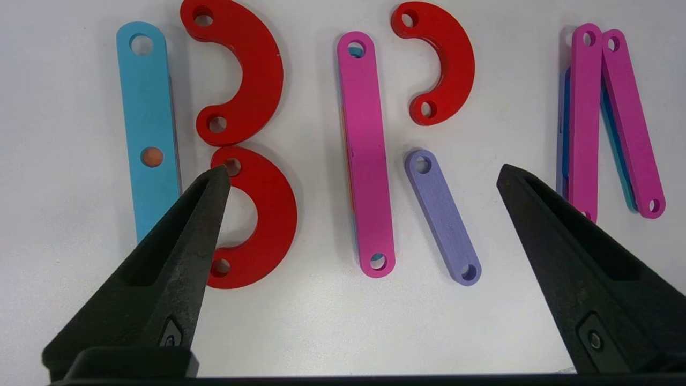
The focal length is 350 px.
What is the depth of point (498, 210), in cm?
21.8
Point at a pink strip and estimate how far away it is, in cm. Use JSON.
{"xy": [367, 156], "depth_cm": 18.8}
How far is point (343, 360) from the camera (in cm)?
19.8
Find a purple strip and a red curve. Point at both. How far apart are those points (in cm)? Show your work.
Purple strip: at (441, 215), depth ≈ 20.1 cm
Red curve: at (450, 59), depth ≈ 19.7 cm
Offset across the image ≈ 8.9 cm
Depth offset = 20.1 − 19.7 = 0.4 cm
Straight-line distance = √(offset across the image² + depth offset²) = √(8.9² + 0.4²) = 8.9 cm
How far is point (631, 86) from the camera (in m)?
0.225
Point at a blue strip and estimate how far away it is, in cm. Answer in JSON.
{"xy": [147, 128], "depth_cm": 15.7}
